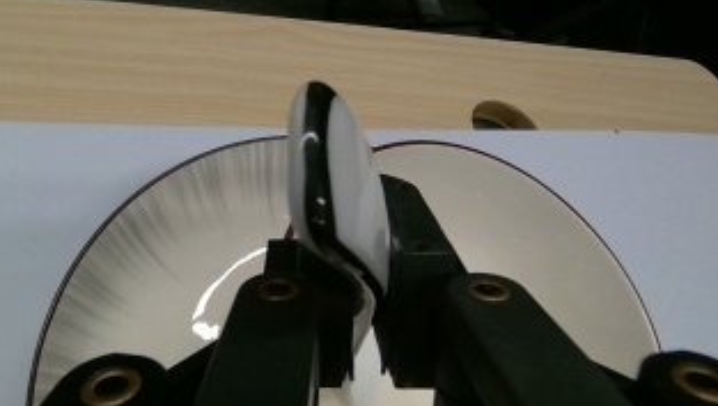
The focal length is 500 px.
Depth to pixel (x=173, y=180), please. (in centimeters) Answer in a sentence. In camera coordinates, pixel (x=173, y=180) has a depth of 17.1 cm.
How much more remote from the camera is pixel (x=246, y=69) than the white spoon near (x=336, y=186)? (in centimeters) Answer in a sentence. In this image, pixel (x=246, y=69) is behind the white spoon near (x=336, y=186) by roughly 20.4 cm.
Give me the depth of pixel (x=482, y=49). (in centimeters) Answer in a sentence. Pixel (x=482, y=49) lies at roughly 36.9 cm from the camera.
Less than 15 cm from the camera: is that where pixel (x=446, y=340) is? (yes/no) Yes.
